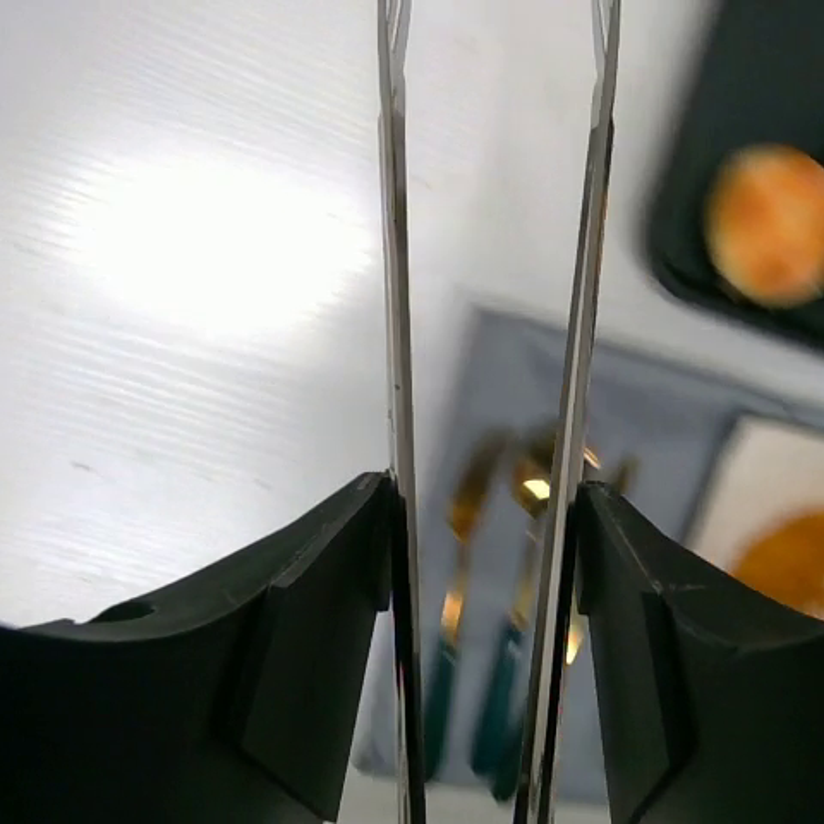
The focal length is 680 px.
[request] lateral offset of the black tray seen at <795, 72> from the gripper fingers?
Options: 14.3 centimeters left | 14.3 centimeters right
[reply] 14.3 centimeters right
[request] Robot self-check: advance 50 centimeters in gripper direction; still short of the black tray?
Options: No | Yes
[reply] No
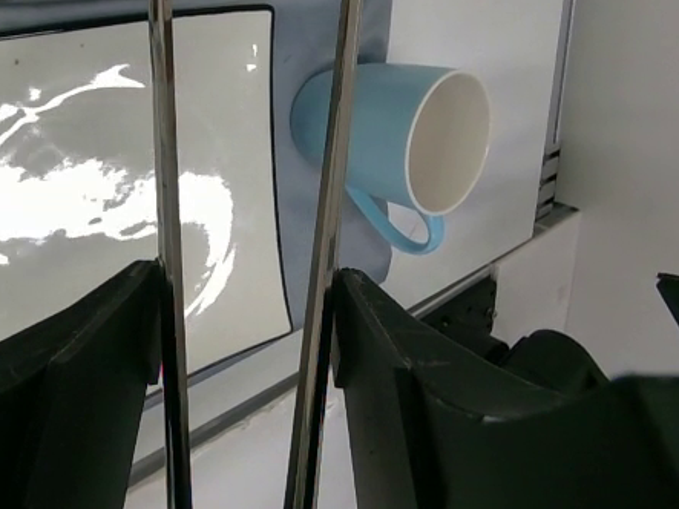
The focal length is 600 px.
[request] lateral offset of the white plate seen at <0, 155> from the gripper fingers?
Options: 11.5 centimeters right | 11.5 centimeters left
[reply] 11.5 centimeters left
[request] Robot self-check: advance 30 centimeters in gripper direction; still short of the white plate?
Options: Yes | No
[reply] No
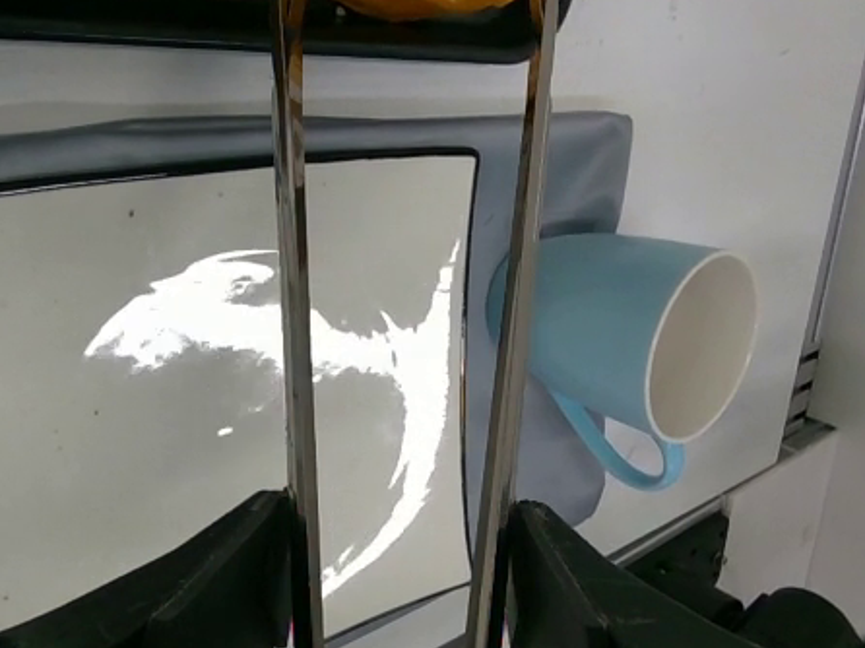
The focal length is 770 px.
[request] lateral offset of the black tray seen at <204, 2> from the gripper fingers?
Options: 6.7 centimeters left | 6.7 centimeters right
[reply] 6.7 centimeters left
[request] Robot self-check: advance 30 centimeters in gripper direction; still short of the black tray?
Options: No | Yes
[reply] No
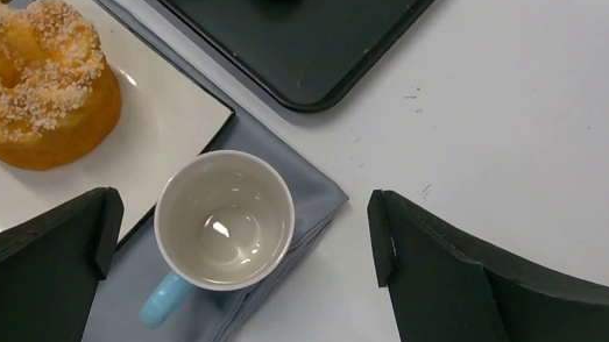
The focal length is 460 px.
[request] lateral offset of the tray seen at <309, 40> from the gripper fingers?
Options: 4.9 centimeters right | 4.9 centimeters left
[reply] 4.9 centimeters right
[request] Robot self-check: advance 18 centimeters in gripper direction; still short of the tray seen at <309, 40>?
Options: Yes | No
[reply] Yes
